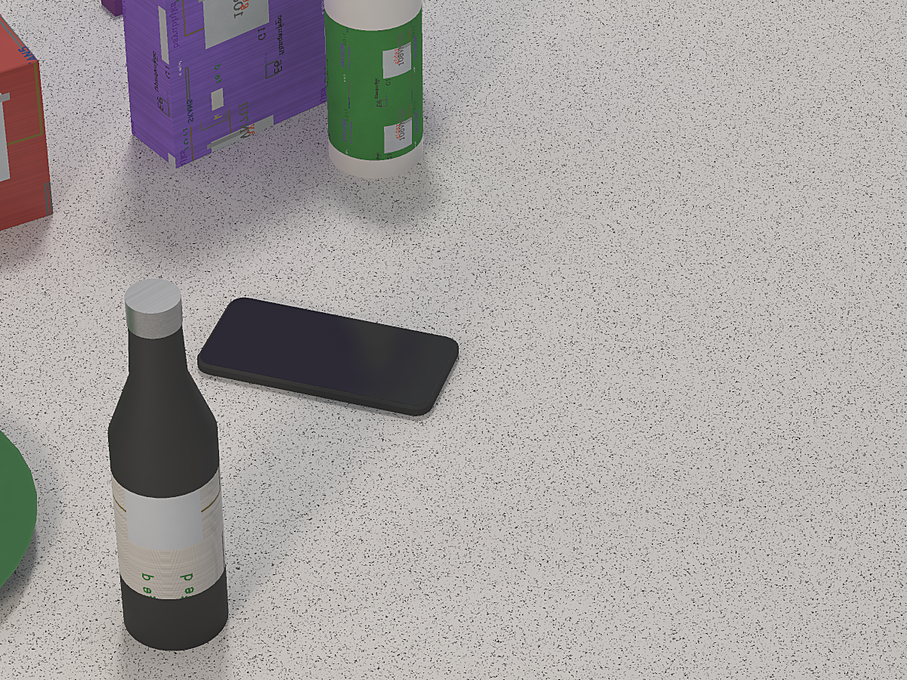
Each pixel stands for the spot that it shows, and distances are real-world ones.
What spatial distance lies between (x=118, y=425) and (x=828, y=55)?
0.75 meters

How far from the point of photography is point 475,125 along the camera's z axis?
230.5 centimetres

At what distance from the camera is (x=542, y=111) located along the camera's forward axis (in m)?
2.32

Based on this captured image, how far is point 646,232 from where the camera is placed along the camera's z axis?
2.21 meters

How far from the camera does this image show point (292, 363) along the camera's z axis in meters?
2.09

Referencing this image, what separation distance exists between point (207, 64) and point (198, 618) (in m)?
0.48

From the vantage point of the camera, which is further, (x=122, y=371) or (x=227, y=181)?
(x=227, y=181)

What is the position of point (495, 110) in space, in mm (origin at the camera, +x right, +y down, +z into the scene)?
(29, -158, 2319)

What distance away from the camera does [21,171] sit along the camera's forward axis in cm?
219.2

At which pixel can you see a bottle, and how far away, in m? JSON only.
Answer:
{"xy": [166, 483], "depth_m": 1.825}

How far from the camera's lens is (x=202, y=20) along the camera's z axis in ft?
7.25

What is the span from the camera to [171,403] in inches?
71.14

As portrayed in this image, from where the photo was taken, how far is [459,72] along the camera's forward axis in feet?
7.73

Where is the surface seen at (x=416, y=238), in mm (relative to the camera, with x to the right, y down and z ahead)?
(-24, -66, 2205)

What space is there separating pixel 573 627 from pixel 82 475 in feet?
1.05

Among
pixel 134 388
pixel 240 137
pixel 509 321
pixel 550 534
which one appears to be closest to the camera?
pixel 134 388

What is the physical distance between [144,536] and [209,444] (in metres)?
0.07

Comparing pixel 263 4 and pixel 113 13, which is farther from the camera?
pixel 113 13
